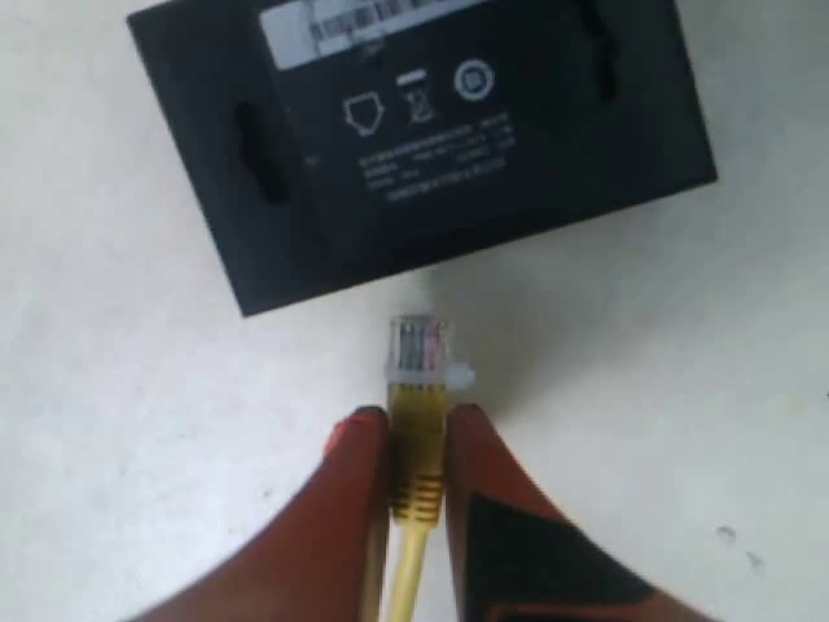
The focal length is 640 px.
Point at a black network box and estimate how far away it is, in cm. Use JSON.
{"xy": [415, 144], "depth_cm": 10.1}
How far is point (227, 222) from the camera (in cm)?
10.5
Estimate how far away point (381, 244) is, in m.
0.104
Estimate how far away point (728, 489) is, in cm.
13.5
